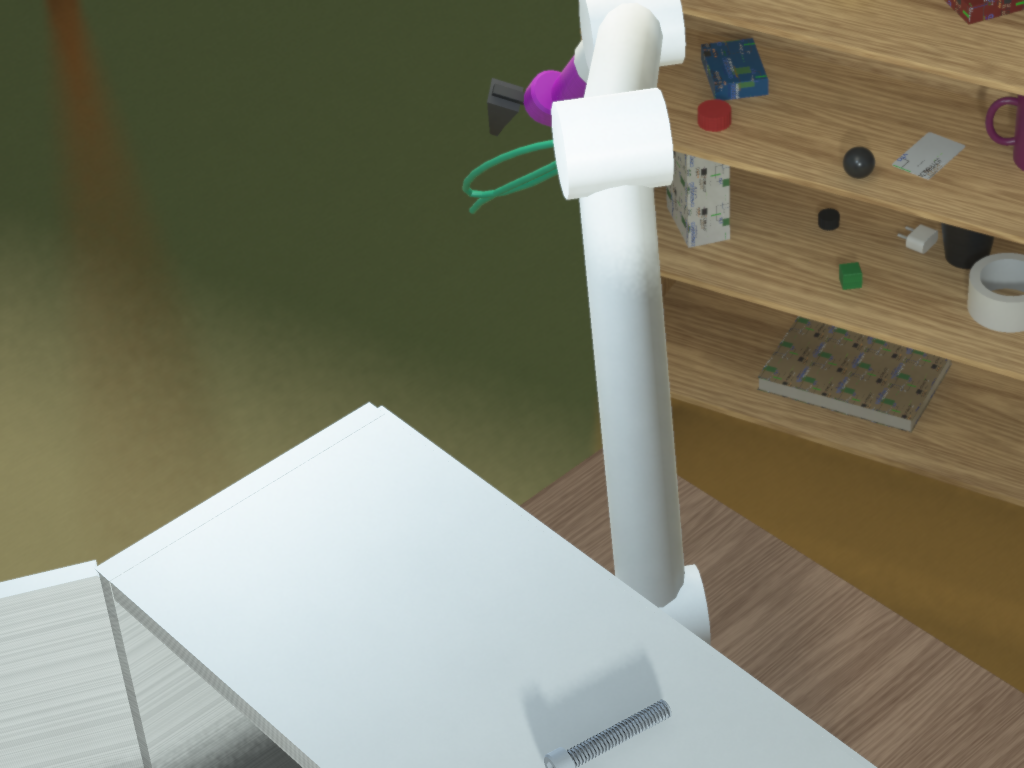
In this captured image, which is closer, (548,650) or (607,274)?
(548,650)

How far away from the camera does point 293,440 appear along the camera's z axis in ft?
11.347

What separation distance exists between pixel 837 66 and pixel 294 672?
215.7 cm

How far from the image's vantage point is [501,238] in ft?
12.388

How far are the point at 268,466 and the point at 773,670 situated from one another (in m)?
0.831

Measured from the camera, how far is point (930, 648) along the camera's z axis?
215.0cm

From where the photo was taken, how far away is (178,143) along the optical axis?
401.6 centimetres

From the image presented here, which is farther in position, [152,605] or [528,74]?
[528,74]

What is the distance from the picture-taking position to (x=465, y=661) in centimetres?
129.4

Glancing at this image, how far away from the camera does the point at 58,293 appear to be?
374.0 centimetres

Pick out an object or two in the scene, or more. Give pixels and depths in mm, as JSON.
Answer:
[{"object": "bolt", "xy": [608, 737], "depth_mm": 1234}]

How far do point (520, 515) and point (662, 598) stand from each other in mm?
563

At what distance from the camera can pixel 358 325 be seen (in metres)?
3.640

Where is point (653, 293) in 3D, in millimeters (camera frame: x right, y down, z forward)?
(101, -65, 1822)

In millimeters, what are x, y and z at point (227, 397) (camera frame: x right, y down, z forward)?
(-395, 19, 3536)

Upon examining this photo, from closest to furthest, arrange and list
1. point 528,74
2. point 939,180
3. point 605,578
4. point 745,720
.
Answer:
point 745,720, point 605,578, point 939,180, point 528,74

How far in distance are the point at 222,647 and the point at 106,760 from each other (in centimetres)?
17.5

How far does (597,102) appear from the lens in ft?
5.814
